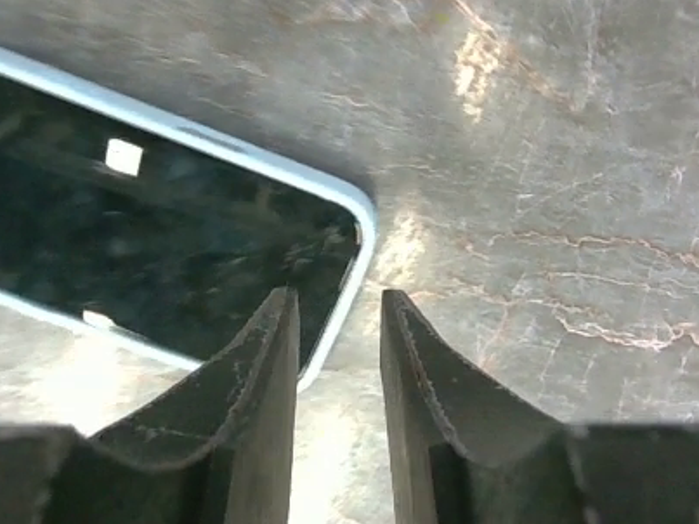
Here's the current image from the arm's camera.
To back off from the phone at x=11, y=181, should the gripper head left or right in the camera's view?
right
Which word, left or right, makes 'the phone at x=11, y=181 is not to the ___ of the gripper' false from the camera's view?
left
